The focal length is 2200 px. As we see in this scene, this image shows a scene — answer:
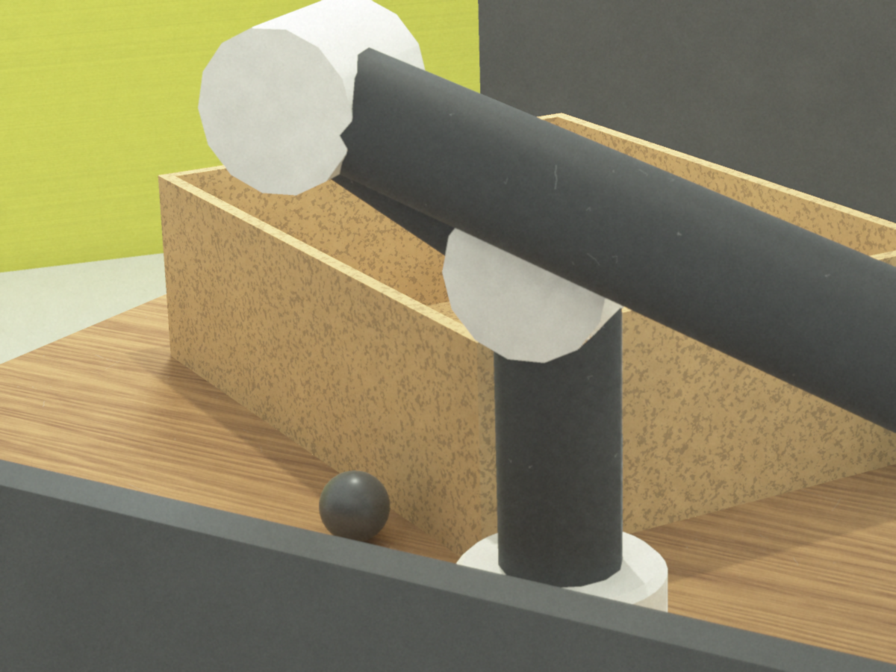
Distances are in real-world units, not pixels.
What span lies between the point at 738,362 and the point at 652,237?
0.969 feet

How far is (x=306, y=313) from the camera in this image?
3.997 ft

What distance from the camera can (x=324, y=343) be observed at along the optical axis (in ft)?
3.952

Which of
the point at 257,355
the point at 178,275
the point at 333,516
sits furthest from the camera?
the point at 178,275

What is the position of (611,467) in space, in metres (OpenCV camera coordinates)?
(0.073, 0.058, 0.979)

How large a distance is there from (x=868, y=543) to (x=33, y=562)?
460 mm

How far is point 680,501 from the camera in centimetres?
113.8

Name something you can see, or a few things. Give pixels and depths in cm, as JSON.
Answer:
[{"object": "ball", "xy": [354, 505], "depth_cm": 110.6}]

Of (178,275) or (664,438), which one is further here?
(178,275)

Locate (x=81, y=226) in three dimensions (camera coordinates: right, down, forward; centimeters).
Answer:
(-70.5, -21.0, 421.8)

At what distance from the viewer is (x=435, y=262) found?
1.491 metres

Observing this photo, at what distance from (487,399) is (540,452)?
0.326ft

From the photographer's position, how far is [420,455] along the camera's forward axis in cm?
112.5

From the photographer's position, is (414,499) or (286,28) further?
(414,499)

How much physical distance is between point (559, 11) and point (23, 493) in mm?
1096

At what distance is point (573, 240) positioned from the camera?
2.863ft

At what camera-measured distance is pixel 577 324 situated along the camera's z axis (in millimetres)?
927

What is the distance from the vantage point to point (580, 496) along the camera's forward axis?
3.188 feet
